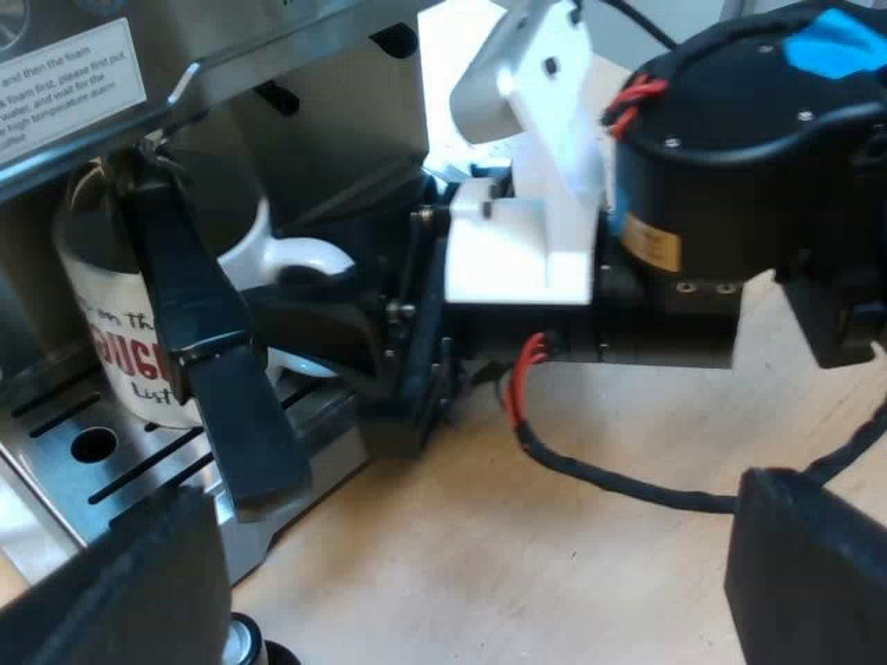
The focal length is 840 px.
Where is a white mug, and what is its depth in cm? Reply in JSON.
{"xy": [106, 280], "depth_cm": 31.2}
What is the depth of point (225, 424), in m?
0.215
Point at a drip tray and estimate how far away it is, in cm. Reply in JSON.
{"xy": [85, 460], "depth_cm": 36.7}
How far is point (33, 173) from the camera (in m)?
0.219
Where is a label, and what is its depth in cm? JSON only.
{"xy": [72, 83], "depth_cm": 21.4}
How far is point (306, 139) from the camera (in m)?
0.443
